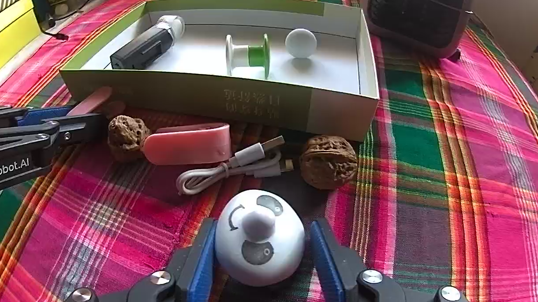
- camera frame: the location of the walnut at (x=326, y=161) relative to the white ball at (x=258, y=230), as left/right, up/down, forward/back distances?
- Right by 1.3 inches, up by 1.0 inches, forward by 1.1 inches.
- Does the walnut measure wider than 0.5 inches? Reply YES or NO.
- YES.
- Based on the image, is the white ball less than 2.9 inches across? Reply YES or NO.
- YES.
